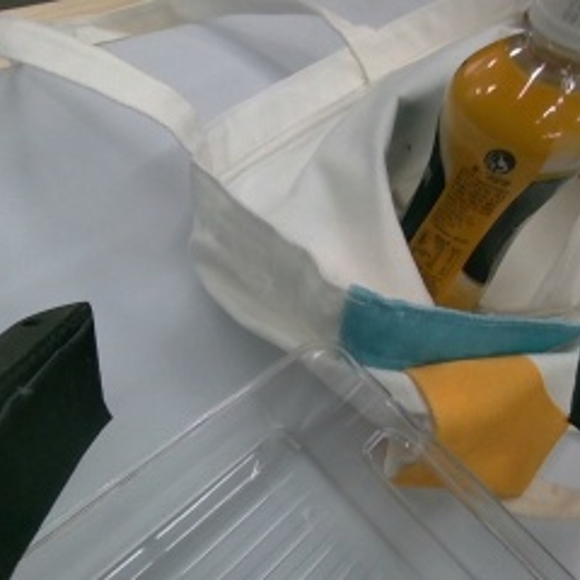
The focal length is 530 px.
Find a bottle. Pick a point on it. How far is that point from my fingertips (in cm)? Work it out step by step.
Where the fingertips would meet: at (330, 325), depth ~ 11.4 cm
Bottle: at (525, 119), depth ~ 17.5 cm
Ahead = object depth - fingertip depth = 17.5 - 11.4 = 6.1 cm
Right of the fingertips ~ 7.1 cm
Down from the fingertips ~ -6.5 cm
Distance = sqrt(ahead**2 + right**2 + down**2) = sqrt(6.1**2 + 7.1**2 + (-6.5)**2) = 11.4 cm
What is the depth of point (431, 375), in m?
0.165
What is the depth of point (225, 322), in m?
0.258
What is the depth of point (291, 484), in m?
0.219
